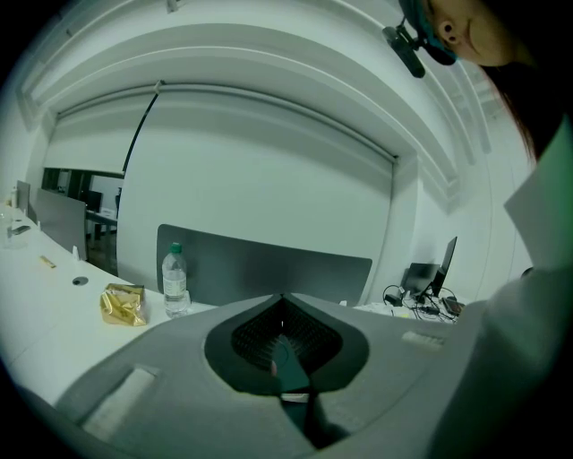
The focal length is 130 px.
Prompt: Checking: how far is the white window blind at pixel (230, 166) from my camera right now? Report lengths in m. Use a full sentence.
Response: The depth at the white window blind at pixel (230, 166) is 0.612 metres.

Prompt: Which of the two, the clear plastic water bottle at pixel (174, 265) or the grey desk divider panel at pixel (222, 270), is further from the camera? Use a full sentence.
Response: Of the clear plastic water bottle at pixel (174, 265) and the grey desk divider panel at pixel (222, 270), the one sitting further away is the grey desk divider panel.

